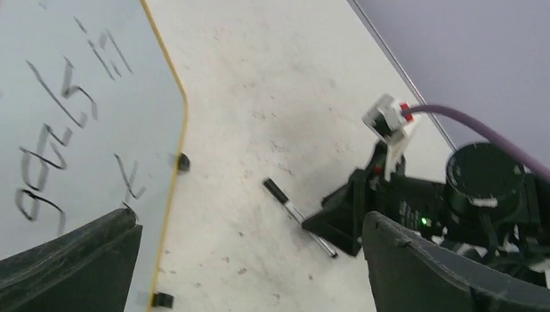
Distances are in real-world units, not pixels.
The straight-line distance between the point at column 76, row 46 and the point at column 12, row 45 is 5.7 centimetres.
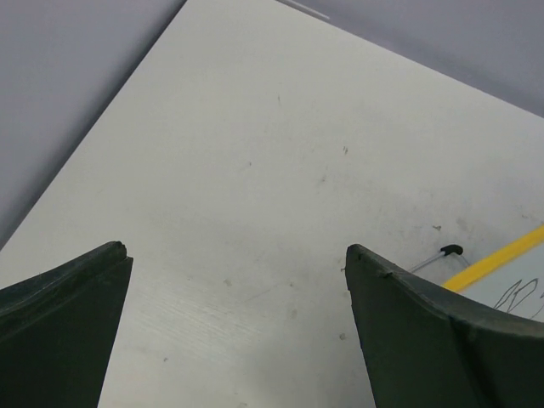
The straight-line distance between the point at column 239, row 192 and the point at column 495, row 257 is 31.1 centimetres.
